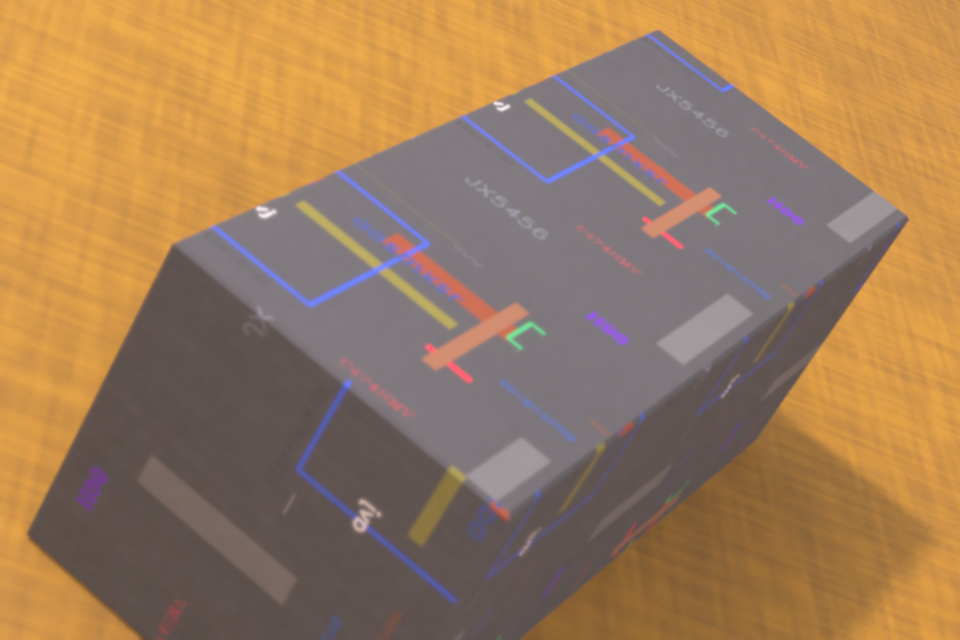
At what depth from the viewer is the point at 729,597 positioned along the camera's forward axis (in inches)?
21.66

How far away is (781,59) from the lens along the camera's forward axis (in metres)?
0.803

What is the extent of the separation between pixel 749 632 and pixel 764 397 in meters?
0.057

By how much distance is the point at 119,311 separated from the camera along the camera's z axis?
1.729ft

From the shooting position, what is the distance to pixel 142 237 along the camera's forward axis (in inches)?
21.76

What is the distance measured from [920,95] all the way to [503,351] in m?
0.425

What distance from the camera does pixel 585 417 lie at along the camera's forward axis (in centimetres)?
43.9

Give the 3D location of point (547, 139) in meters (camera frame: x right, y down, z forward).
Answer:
(0.014, -0.038, 0.516)

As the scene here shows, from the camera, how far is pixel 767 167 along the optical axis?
555 mm

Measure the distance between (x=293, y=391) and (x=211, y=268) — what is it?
2.5cm

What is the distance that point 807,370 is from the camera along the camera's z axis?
2.127ft

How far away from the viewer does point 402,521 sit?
0.416m

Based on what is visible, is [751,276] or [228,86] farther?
[228,86]

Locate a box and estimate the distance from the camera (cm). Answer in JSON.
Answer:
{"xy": [462, 363], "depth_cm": 43.4}

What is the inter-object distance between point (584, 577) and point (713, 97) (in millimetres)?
121

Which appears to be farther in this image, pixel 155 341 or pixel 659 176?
pixel 659 176

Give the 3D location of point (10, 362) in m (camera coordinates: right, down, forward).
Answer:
(-0.094, 0.009, 0.496)

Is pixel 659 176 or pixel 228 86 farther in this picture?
pixel 228 86
